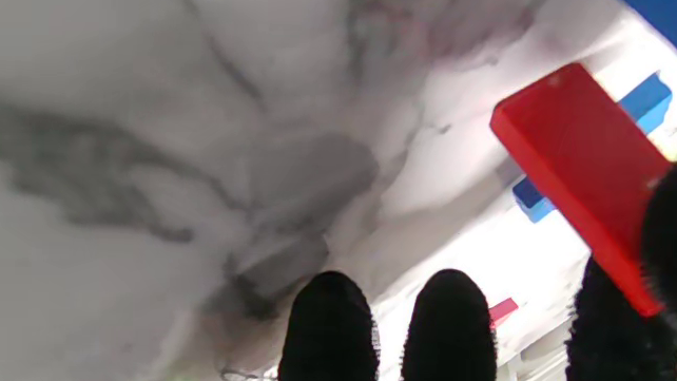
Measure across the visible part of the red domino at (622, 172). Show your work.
Real size: about 2.0 cm
Opposite edges: (566, 218), (654, 146)
Size in the image = sqrt((654 - 566)^2 + (218 - 146)^2) = 114 px
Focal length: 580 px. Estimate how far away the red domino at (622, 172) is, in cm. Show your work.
Distance = focal length * real size / size in the image = 580 * 2.0 / 114 = 10.2 cm
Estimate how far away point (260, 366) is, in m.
0.14
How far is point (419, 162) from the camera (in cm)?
10.0
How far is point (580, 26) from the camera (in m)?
0.10
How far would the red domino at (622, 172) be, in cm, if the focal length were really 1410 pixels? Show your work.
Distance = focal length * real size / size in the image = 1410 * 2.0 / 114 = 24.7 cm
